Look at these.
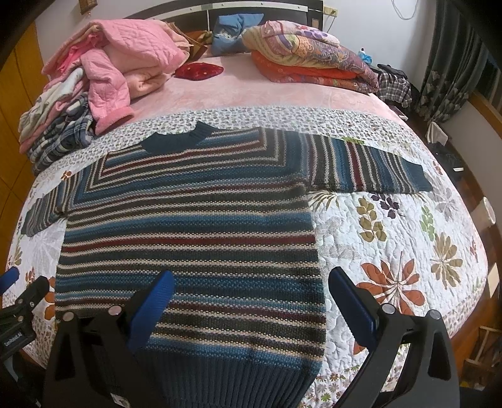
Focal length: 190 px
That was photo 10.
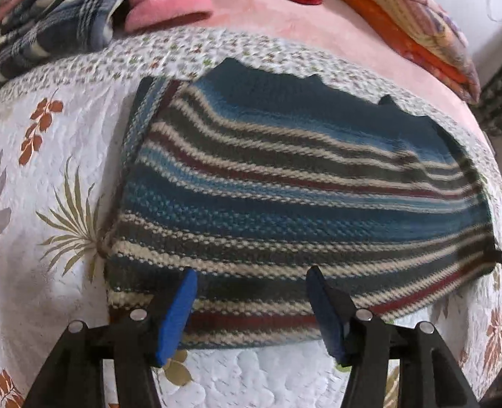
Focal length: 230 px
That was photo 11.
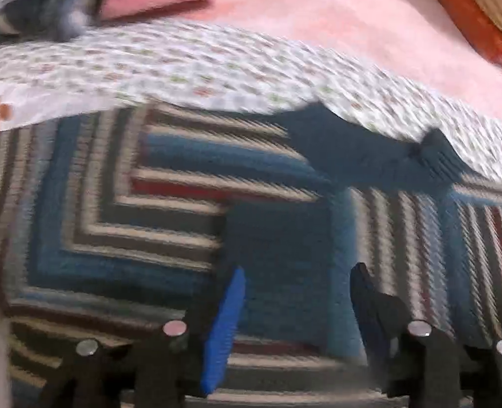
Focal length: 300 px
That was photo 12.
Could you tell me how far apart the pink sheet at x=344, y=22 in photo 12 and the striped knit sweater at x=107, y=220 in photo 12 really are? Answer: That's roughly 433 mm.
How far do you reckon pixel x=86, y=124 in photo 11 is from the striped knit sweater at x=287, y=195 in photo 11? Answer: Best guess: 220 mm.
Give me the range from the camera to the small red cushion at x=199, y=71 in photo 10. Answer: Estimated at 691 mm.
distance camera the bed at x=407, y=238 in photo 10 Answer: Approximately 278 mm.
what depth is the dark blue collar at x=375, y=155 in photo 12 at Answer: I'd estimate 250 mm.
